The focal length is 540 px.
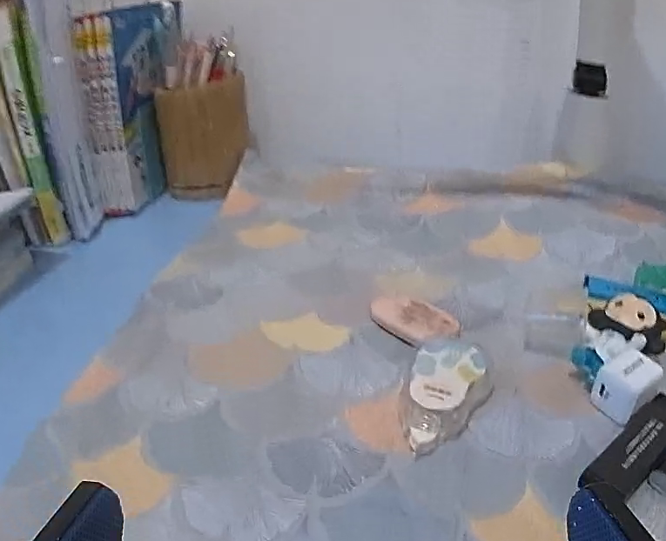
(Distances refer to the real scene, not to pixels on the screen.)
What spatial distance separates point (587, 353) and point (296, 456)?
16.1 cm

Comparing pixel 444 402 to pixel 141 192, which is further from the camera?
pixel 141 192

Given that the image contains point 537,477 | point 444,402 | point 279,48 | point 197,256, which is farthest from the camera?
point 279,48

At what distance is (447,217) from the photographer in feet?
1.469

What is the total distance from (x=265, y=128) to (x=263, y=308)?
0.313 metres

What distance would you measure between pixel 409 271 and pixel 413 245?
4.2cm

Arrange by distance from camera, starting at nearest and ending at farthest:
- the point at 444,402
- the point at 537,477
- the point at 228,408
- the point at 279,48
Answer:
1. the point at 537,477
2. the point at 444,402
3. the point at 228,408
4. the point at 279,48

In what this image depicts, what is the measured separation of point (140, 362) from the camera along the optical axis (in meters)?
0.301

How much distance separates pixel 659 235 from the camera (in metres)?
0.403

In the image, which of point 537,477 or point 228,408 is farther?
point 228,408

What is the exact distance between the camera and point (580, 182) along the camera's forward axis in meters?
0.450

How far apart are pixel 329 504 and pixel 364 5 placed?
48.4 cm

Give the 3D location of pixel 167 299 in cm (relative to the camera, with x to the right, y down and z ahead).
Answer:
(-11.6, 1.9, 36.4)

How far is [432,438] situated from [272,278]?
18.6cm

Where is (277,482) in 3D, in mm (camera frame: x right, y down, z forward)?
(-25, 92, 221)

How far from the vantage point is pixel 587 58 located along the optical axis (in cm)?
42.8

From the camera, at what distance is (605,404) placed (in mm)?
245

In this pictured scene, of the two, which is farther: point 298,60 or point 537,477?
point 298,60

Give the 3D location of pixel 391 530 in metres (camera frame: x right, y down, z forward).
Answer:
(0.023, 0.104, 0.197)

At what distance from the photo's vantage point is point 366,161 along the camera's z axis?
59.2 centimetres

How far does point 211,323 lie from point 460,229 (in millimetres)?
217

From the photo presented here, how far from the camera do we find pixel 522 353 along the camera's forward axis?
0.295m

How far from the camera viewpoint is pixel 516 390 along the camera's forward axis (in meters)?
0.267
